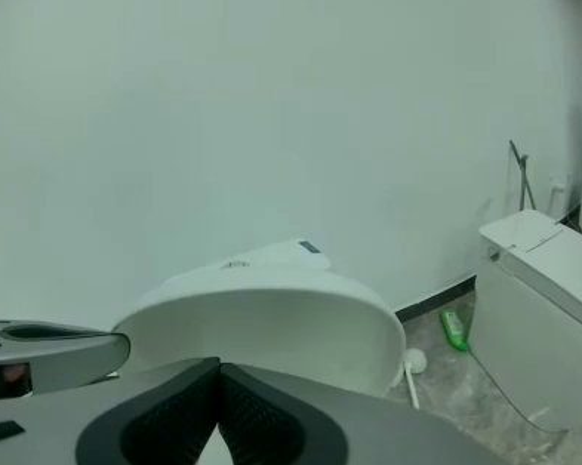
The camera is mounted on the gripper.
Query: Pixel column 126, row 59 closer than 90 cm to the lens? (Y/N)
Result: Y
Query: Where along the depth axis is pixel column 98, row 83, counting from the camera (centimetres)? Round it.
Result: approx. 45 cm
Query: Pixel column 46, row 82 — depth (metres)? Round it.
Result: approx. 0.37 m
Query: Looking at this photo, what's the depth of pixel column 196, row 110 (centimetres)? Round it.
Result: approx. 57 cm
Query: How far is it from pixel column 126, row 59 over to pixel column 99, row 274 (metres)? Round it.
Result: approx. 0.73 m
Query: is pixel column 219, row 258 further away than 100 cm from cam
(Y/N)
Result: N
